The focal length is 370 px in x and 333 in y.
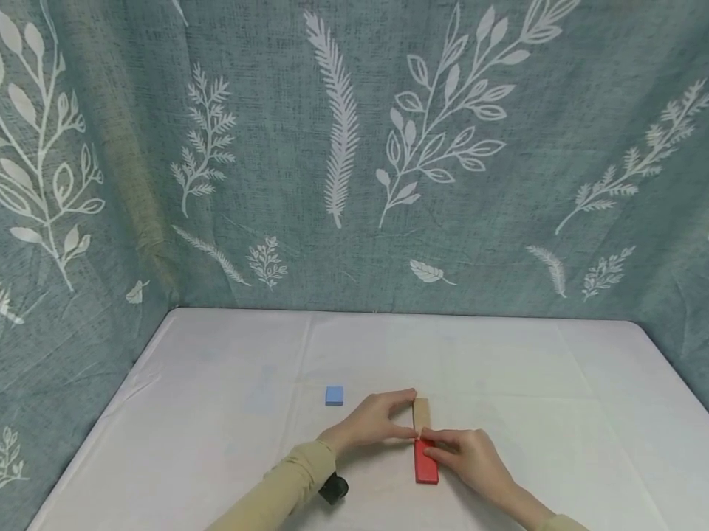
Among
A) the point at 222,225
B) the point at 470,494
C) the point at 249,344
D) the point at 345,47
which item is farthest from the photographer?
the point at 249,344

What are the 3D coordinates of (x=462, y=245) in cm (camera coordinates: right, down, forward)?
(18.8, -3.8, 63.5)

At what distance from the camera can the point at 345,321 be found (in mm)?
771

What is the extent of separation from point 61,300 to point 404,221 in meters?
0.50

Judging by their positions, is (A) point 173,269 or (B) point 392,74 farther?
(A) point 173,269

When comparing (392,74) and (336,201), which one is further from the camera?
(336,201)

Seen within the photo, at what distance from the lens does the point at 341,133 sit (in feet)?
1.62

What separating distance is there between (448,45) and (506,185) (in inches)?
9.10

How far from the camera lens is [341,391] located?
0.62 meters

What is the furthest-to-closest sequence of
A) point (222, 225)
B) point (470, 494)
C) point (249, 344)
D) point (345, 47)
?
point (249, 344) → point (222, 225) → point (470, 494) → point (345, 47)

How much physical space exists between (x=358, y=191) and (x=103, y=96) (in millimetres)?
372

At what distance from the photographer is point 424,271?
26.65 inches

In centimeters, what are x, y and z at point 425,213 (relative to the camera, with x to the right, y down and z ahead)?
(11.4, -9.4, 58.9)

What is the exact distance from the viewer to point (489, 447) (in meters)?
0.49

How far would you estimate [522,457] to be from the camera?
1.802 ft

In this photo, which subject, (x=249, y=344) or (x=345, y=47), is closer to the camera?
(x=345, y=47)

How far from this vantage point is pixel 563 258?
2.114 feet

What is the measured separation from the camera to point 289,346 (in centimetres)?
70.9

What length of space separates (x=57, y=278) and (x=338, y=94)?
44.1 cm

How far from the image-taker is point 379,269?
67.6cm

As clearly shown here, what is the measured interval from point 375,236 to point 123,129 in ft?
1.37

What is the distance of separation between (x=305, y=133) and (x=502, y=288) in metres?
0.48

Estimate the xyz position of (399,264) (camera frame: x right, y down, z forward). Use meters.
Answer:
(0.082, -0.003, 0.664)
